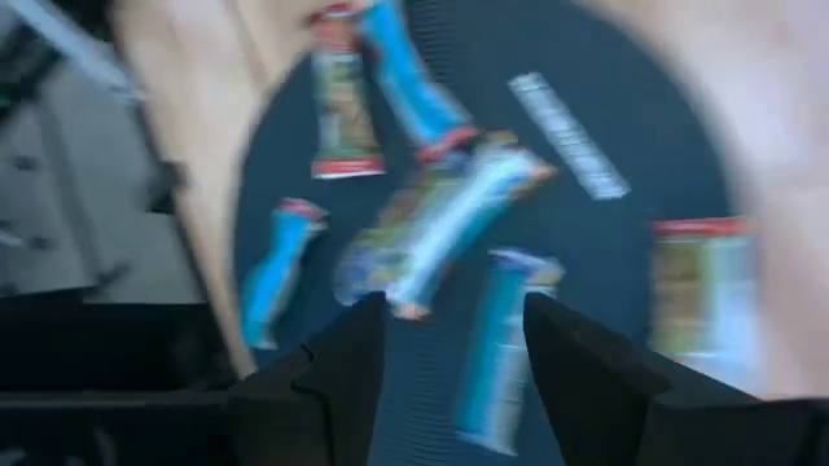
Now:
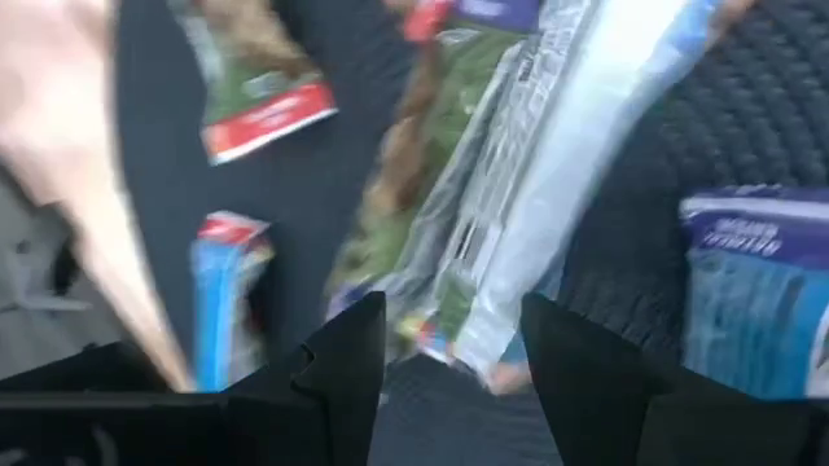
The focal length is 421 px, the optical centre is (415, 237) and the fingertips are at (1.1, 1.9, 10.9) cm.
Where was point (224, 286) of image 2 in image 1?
[298, 234]
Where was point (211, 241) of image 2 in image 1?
[294, 212]
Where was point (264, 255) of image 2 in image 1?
[322, 227]
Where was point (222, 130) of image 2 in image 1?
[324, 164]
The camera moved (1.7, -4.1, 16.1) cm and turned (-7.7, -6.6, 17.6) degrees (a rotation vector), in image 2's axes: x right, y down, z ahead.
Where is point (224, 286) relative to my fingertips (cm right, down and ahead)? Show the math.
In image 1: (298, 234)
Lens distortion: small
With the camera's turn undone = (298, 234) rotated by (7.7, 6.6, -17.6) degrees = (344, 206)
Shift in x = 344 - 224 = 120 px
Pixels from centre = 344 - 415 = -71 px
Depth = (focal length * move right - pixels from centre * move ahead) / shift = (421 * 1.7 - (-71) * 16.1) / 120 = (715.7 - (-1143.1)) / 120 = 1858.8 / 120 = 15.5 cm
Right of the camera = (x - centre x) * depth / focal length = (224 - 415) * 15.5 / 421 = -7.0 cm
Down from the camera = (y - centre y) * depth / focal length = (286 - 237) * 15.5 / 421 = 1.8 cm
Offset = (right, down, depth) - fingertips = (-7.0, 1.8, 15.5) - (1.1, 1.9, 10.9) = (-8.1, -0.1, 4.6) cm
Between the fingers? no
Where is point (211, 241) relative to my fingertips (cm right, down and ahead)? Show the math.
In image 1: (294, 212)
Lens distortion: small
With the camera's turn undone = (294, 212) rotated by (7.7, 6.6, -17.6) degrees = (333, 187)
Shift in x = 333 - 211 = 122 px
Pixels from centre = 333 - 415 = -82 px
Depth = (focal length * move right - pixels from centre * move ahead) / shift = (421 * 1.7 - (-82) * 16.1) / 122 = (715.7 - (-1320.2)) / 122 = 2035.9 / 122 = 16.7 cm
Right of the camera = (x - centre x) * depth / focal length = (211 - 415) * 16.7 / 421 = -8.1 cm
Down from the camera = (y - centre y) * depth / focal length = (241 - 237) * 16.7 / 421 = 0.2 cm
Offset = (right, down, depth) - fingertips = (-8.1, 0.2, 16.7) - (1.1, 1.9, 10.9) = (-9.2, -1.7, 5.8) cm
Between the fingers? no
